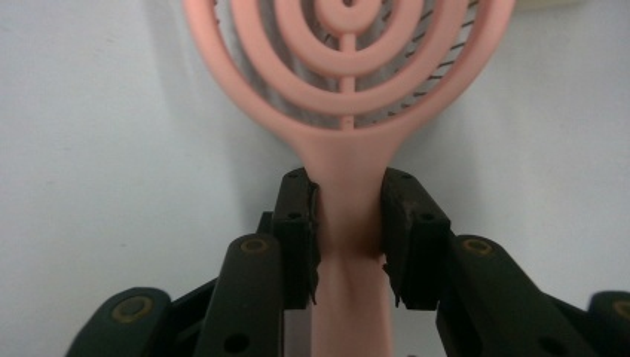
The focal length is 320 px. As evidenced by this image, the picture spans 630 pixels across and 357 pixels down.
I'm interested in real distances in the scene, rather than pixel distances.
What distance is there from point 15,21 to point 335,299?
11.2 centimetres

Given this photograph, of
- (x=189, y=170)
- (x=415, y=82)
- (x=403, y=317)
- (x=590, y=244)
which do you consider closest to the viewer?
(x=415, y=82)

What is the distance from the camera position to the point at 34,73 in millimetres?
87

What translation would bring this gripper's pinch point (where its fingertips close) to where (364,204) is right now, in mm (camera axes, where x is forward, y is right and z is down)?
(-26, 5, 1)

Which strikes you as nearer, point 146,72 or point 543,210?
point 146,72

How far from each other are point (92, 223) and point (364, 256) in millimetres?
80

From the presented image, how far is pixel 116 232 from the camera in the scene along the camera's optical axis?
3.83 inches

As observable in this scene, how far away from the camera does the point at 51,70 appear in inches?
3.44

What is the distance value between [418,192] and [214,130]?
0.206ft

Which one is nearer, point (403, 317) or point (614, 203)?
point (403, 317)

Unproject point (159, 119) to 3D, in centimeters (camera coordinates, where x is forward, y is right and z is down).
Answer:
(9.6, -4.6, -1.7)

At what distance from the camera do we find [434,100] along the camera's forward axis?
0.079m

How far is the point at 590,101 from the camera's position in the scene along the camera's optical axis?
0.136m

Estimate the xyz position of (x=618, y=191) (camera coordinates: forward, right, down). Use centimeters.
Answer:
(14.8, 14.0, 0.6)

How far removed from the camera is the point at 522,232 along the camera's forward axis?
137 millimetres

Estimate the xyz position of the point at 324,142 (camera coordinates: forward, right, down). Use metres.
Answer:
(0.080, 0.003, -0.009)

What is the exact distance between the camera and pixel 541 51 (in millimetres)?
126

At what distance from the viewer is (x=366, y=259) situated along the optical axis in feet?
0.290

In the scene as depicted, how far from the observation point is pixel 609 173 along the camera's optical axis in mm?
145

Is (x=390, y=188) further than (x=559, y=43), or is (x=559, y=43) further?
(x=559, y=43)

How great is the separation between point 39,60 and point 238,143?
57mm

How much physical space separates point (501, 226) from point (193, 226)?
0.394ft

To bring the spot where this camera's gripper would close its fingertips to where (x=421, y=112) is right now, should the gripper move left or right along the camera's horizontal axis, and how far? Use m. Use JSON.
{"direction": "right", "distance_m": 0.018}

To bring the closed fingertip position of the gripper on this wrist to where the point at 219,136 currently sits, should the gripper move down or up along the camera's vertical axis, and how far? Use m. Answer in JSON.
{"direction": "up", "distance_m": 0.020}

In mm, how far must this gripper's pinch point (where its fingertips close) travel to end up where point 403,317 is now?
56

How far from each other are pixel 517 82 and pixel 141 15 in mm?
133

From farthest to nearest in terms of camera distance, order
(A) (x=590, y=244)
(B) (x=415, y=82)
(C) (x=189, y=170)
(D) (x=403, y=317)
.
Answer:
(A) (x=590, y=244) → (D) (x=403, y=317) → (C) (x=189, y=170) → (B) (x=415, y=82)
